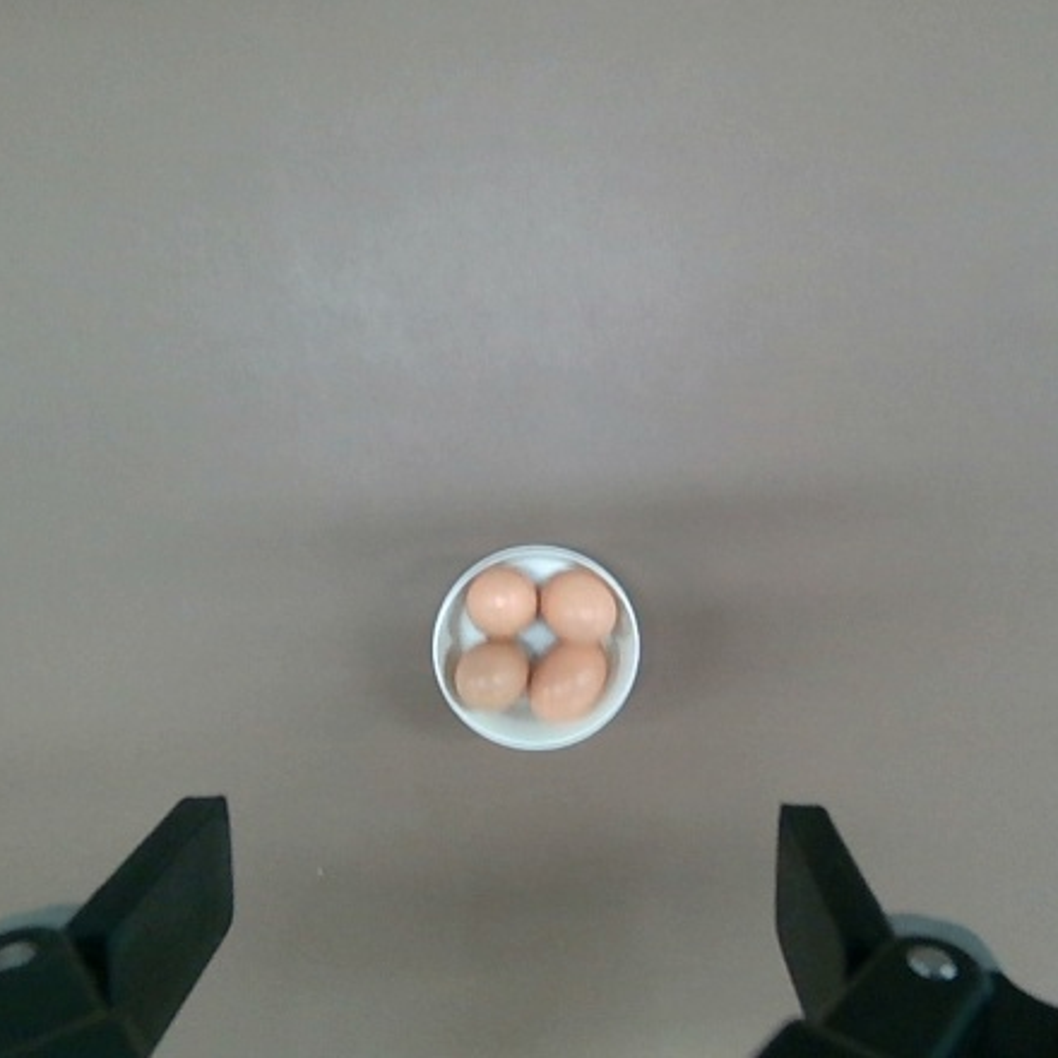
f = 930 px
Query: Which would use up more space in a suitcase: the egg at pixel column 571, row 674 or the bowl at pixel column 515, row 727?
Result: The bowl.
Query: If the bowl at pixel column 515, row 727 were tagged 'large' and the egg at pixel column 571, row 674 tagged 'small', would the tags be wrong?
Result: No.
